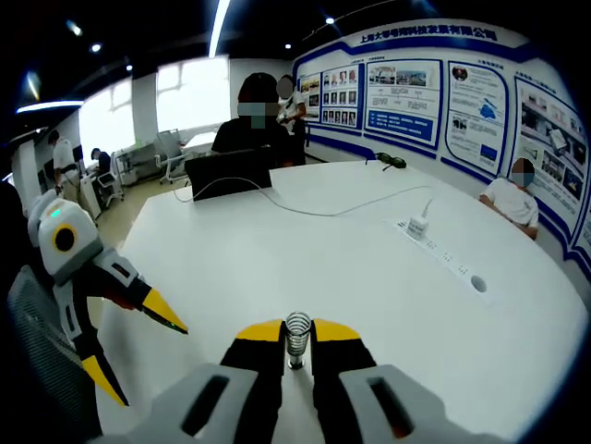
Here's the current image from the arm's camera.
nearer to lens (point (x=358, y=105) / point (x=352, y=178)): Point (x=352, y=178).
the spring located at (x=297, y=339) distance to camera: 0.11 metres.
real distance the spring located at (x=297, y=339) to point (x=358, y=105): 3.11 metres.
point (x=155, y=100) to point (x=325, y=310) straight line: 4.97 metres.
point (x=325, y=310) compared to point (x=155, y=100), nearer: Point (x=325, y=310).
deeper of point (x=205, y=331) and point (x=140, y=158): Point (x=140, y=158).
